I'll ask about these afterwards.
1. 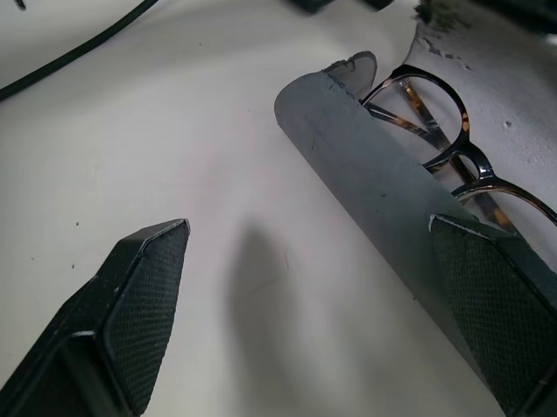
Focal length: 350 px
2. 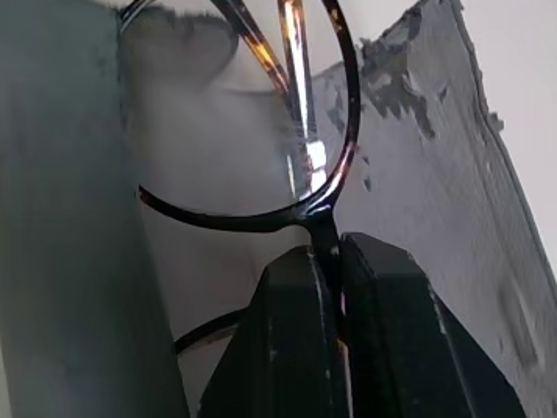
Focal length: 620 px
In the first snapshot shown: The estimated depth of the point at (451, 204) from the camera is 0.099 m.
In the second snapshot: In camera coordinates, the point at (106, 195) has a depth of 0.103 m.
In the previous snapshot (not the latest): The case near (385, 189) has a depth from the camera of 0.118 m.
